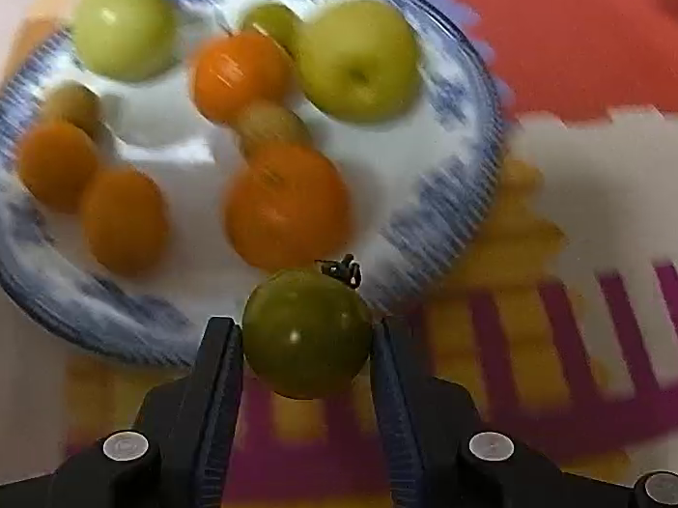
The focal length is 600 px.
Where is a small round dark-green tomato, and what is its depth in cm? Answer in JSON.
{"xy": [305, 319], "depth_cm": 11.4}
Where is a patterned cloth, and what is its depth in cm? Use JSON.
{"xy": [660, 296], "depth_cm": 18.2}
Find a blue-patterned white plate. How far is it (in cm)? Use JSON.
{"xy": [423, 170], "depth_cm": 21.5}
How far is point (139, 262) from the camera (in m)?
0.194
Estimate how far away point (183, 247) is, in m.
0.206
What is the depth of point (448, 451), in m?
0.079
